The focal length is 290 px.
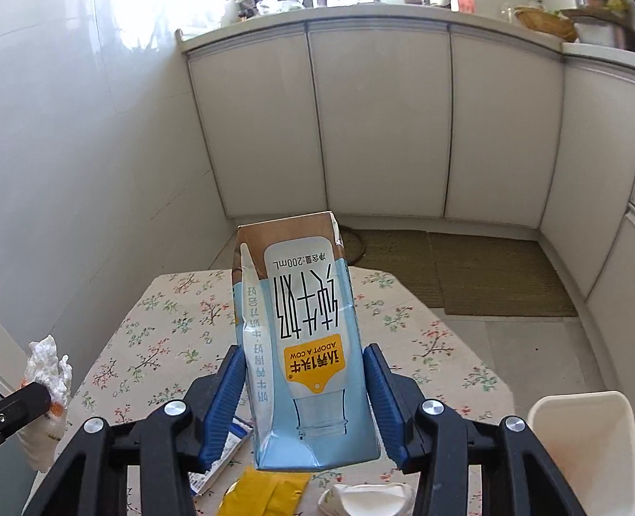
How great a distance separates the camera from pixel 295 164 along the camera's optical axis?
0.904m

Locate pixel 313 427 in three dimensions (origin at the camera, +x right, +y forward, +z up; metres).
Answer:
(-0.001, 0.096, -0.064)

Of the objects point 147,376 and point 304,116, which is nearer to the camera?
point 147,376

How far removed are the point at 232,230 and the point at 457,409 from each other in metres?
1.042

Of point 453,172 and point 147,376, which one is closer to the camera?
point 147,376

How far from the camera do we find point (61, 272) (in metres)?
0.403

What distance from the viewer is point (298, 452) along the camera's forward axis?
0.295 feet

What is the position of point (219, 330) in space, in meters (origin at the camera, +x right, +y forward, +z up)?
(-0.138, 0.382, -0.101)

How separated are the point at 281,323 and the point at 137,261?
671 mm

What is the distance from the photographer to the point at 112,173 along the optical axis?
52.8cm

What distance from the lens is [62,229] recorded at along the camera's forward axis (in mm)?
403

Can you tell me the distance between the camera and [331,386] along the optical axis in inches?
4.10

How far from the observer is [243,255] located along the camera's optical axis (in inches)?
5.39

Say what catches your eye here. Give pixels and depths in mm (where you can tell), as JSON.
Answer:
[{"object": "small blue-and-white packet", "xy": [220, 459]}, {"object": "mat", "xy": [487, 271], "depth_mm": 808}, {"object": "table", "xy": [431, 347], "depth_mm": 347}, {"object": "light-blue milk carton", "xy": [305, 347], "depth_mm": 113}, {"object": "crushed white paper cup", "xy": [369, 503], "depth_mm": 145}, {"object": "white bin", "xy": [592, 459]}]

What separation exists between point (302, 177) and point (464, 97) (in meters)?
0.578

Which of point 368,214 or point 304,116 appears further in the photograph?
point 368,214

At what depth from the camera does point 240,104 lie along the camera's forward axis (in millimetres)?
797

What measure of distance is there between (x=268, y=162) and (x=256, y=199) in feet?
0.517
